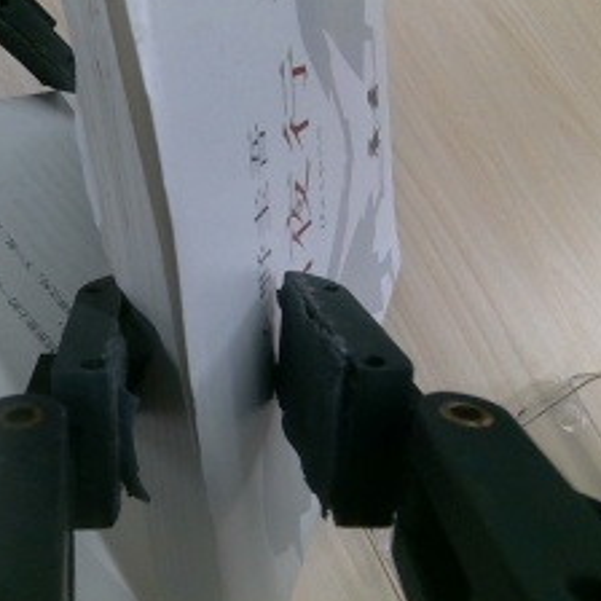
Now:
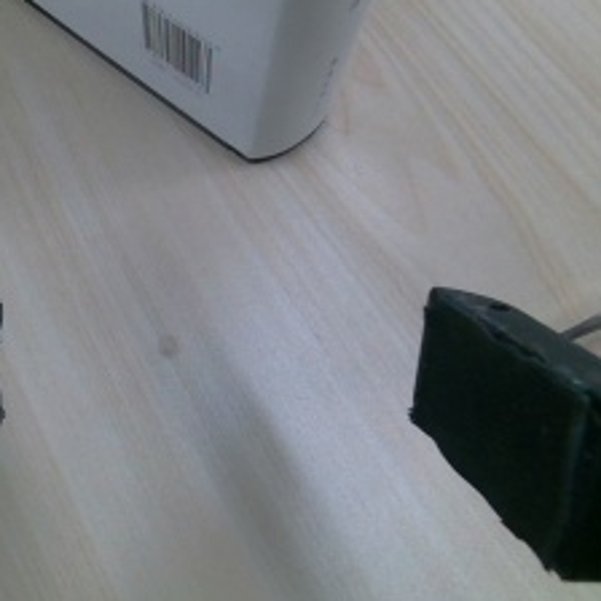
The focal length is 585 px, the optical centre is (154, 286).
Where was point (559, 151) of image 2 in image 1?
hidden
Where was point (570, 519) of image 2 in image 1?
on the gripper
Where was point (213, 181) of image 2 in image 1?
hidden
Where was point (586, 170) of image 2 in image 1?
hidden
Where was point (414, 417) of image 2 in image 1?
on the gripper
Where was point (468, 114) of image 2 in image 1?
hidden
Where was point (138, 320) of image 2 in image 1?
hidden
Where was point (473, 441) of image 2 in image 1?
on the gripper
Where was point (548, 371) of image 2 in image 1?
on the gripper
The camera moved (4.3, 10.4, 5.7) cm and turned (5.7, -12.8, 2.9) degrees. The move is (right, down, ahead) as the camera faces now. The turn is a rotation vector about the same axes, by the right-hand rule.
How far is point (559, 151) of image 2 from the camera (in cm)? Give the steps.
In image 1: hidden, so can't triangulate
Estimated depth ≈ 19.0 cm
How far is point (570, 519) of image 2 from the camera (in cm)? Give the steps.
In image 1: it moves with the camera, so can't triangulate
Estimated depth ≈ 6.5 cm
